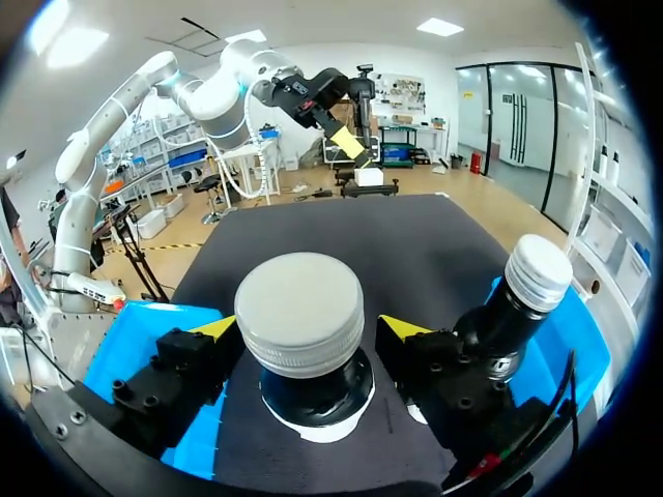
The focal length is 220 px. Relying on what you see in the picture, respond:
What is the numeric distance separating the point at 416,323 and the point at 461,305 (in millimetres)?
83

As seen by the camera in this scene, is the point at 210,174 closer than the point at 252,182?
No

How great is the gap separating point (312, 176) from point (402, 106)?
7.866 ft

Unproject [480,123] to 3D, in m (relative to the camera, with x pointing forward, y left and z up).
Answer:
(2.938, -3.127, 2.322)

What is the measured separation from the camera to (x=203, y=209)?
2.597 m

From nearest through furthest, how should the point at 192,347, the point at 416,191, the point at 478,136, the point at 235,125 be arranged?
1. the point at 192,347
2. the point at 235,125
3. the point at 416,191
4. the point at 478,136

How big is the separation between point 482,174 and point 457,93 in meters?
1.913

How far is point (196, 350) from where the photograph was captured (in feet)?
0.212

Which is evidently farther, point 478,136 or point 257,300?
point 478,136

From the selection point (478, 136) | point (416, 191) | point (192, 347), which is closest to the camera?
point (192, 347)

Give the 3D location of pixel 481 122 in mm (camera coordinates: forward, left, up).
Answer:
(2904, -3133, 2332)

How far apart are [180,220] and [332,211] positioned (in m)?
2.627

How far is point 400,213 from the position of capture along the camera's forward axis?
52.1cm

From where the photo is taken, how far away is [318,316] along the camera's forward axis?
0.067 metres

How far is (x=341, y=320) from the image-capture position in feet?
0.216

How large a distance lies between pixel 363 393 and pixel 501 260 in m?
0.432

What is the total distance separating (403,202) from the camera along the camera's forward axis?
1.884 ft

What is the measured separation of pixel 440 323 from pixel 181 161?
4.430 meters

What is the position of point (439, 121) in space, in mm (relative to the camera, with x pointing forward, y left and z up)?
(3515, -2469, 2494)

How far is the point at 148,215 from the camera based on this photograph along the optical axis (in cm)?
216.5

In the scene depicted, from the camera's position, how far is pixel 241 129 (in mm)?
396

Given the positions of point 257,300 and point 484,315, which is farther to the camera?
point 484,315

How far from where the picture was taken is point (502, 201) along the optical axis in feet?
7.425
